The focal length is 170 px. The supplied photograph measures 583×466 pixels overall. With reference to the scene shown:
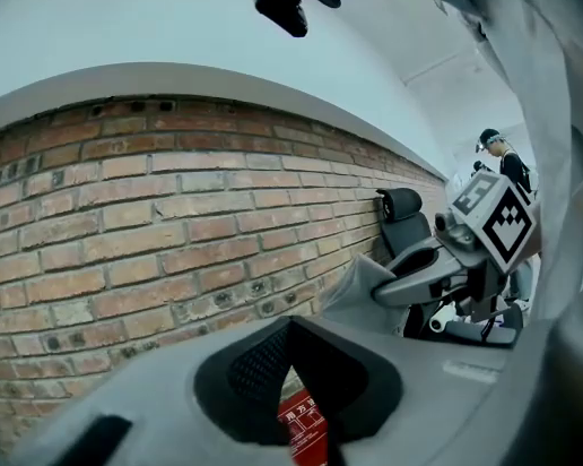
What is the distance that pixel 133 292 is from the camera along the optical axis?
266 mm

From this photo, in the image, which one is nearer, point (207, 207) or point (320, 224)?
point (207, 207)

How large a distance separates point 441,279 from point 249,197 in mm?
430

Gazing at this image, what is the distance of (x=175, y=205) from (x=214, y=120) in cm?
26.7

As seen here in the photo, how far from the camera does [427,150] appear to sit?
143.0 centimetres

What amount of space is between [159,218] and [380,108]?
3.667 feet

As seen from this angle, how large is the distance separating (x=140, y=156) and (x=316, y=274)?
58.9cm

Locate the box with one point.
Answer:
[302, 433]

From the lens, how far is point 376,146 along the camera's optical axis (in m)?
0.94

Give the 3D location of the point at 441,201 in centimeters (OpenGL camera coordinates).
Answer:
(230.4, 48.5, -214.0)

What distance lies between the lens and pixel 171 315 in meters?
0.30

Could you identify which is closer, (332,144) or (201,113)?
(201,113)

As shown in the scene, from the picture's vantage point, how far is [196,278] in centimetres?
34.7

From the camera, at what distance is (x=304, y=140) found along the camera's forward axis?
1.931 feet

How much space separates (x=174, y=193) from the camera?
34.0cm

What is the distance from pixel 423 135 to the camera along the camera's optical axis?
1.44 meters

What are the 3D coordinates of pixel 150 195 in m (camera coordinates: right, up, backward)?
(-0.311, 0.086, -0.308)

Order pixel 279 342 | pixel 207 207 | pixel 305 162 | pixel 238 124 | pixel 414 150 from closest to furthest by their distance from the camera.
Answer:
pixel 279 342
pixel 207 207
pixel 238 124
pixel 305 162
pixel 414 150
